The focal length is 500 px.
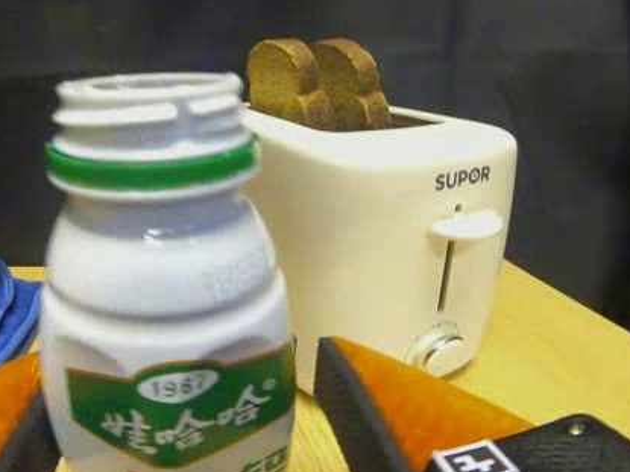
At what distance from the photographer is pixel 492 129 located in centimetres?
23.4

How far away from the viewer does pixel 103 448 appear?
9.4 centimetres

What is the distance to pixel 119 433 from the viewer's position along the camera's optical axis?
0.298 feet

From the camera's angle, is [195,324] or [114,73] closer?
[195,324]

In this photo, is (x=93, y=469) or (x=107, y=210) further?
(x=93, y=469)

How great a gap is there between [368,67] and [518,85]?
290mm

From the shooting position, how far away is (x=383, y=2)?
15.75 inches

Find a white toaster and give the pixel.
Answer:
(395, 234)

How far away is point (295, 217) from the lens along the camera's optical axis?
0.714ft

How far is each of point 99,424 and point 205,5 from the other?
355 mm

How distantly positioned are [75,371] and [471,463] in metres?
0.08

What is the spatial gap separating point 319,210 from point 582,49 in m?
0.45

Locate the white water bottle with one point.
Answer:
(167, 340)

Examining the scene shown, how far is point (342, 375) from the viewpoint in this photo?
136 millimetres

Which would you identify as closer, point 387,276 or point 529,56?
point 387,276

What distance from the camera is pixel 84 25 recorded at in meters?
0.30

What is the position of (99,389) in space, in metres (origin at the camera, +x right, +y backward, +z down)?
(-0.040, -0.086, 0.037)

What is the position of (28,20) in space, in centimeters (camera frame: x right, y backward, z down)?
(-21.0, -28.2, -17.9)

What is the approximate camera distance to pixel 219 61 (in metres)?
0.36
